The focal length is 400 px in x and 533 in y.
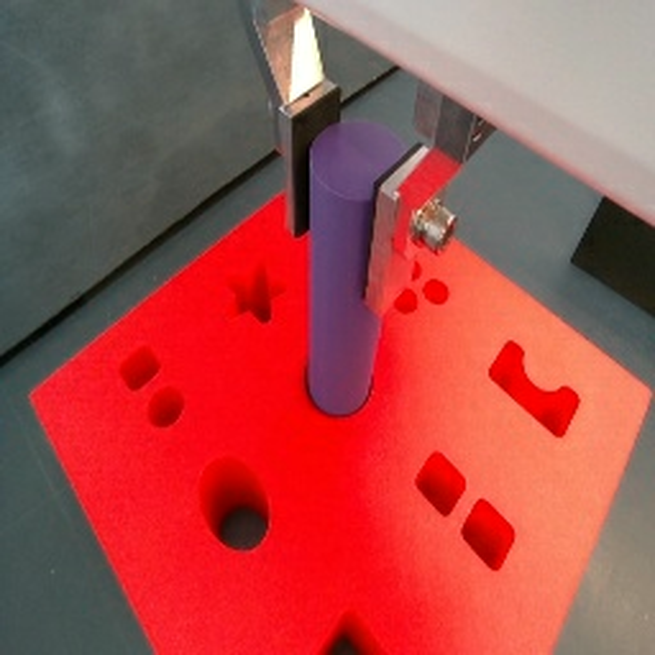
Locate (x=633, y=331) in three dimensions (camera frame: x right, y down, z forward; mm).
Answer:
(228, 1, 289)

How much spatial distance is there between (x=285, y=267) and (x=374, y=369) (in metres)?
0.07

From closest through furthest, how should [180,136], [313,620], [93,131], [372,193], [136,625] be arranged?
[372,193], [313,620], [136,625], [93,131], [180,136]

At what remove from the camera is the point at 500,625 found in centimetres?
15.5

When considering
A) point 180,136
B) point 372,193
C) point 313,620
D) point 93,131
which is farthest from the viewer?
point 180,136

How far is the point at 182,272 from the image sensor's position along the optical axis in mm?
241

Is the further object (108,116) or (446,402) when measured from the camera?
(108,116)

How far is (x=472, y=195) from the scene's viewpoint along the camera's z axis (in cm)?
36.3

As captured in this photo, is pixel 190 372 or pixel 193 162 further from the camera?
pixel 193 162

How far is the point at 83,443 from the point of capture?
18.8 centimetres

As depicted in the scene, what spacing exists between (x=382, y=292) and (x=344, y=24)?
65mm

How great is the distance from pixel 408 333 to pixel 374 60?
0.32 meters

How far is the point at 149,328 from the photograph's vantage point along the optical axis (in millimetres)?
221

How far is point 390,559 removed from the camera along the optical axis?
16.6 centimetres

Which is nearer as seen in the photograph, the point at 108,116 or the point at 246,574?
the point at 246,574

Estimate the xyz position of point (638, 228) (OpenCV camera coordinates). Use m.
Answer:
(0.224, -0.053, 0.279)

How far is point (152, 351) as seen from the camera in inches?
8.46

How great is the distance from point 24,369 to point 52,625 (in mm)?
133

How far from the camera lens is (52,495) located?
0.743ft

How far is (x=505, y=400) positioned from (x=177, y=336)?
0.17 metres

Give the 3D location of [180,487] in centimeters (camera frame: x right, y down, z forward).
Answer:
(-6.3, 5.3, 17.9)

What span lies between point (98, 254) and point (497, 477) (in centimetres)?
28.9

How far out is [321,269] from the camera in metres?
0.15
